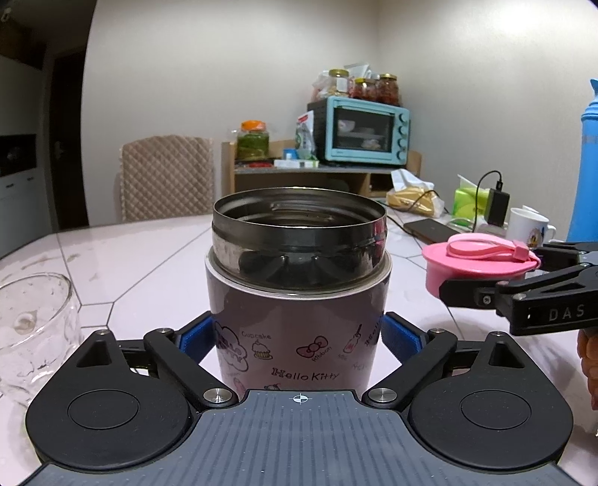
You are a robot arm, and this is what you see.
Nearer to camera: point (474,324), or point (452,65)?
point (474,324)
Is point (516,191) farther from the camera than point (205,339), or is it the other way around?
point (516,191)
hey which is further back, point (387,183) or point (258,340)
point (387,183)
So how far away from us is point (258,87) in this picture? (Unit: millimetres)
1190
